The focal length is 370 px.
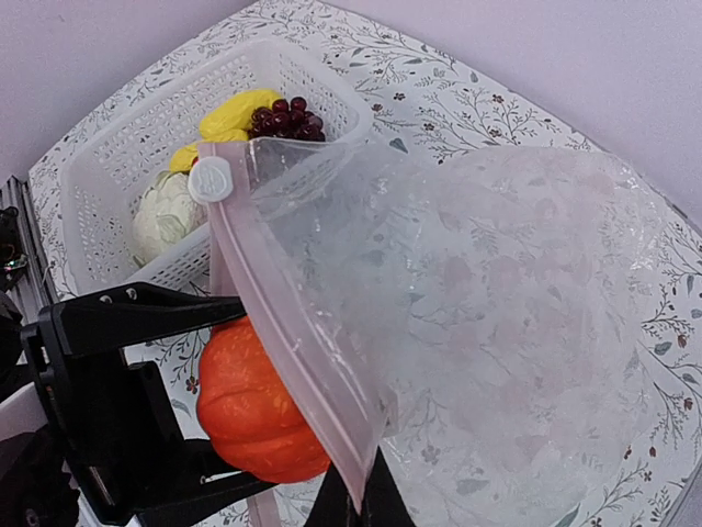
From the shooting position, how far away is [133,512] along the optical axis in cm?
12.2

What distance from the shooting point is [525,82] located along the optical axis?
0.48 metres

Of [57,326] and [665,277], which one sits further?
[665,277]

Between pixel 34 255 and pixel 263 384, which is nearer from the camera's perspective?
pixel 263 384

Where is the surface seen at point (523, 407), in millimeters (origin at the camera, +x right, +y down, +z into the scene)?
(164, 140, 313)

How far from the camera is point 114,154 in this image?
42.3 cm

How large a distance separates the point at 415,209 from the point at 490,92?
250 millimetres

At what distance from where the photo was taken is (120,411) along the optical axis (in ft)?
0.45

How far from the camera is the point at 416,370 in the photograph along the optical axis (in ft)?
1.12

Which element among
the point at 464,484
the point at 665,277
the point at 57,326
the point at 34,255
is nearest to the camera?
the point at 57,326

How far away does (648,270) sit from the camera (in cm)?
35.1

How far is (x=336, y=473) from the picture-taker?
7.4 cm

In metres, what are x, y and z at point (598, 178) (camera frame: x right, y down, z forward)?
(0.324, -0.109, 0.411)

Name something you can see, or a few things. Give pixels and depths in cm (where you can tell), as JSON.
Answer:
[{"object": "white slider", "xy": [210, 178]}, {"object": "fruit", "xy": [258, 406], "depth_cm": 11.5}, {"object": "zipper strip", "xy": [287, 329]}]

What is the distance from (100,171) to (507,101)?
1.913 ft

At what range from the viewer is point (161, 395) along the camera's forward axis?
171mm

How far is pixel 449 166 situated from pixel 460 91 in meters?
0.15

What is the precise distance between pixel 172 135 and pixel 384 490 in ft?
1.72
